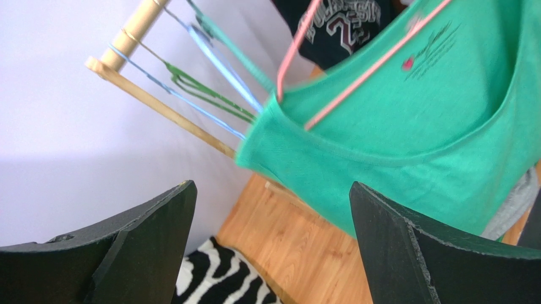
Prompt: Say whether the green shirt located at column 431, row 135 is less than 6 in from the pincer tips.
Response: Nope

Prompt: Say whether the grey garment located at column 523, row 194 is less than 8.4 in from the pincer tips.
Response: Nope

